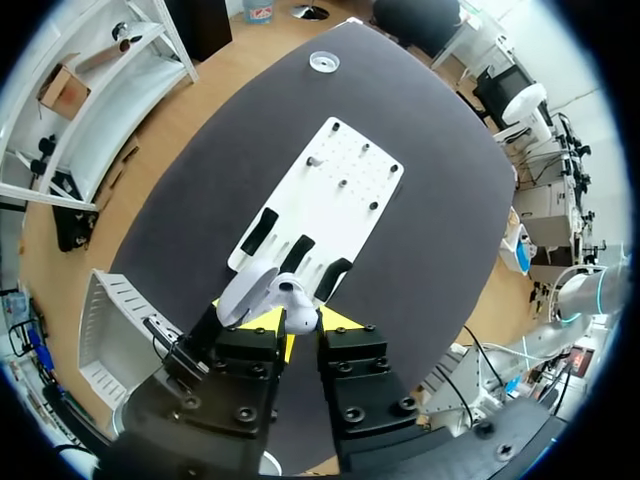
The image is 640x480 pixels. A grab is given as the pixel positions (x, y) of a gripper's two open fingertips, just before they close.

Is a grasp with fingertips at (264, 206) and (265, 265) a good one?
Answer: No

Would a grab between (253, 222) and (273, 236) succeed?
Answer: Yes

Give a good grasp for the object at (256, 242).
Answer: [[249, 225], [273, 241]]

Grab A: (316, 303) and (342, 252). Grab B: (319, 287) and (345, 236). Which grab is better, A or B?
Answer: A

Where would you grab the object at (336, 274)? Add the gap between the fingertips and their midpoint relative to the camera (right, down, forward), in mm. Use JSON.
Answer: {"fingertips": [[317, 269], [340, 284]], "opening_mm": 43, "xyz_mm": [31, 64, 304]}

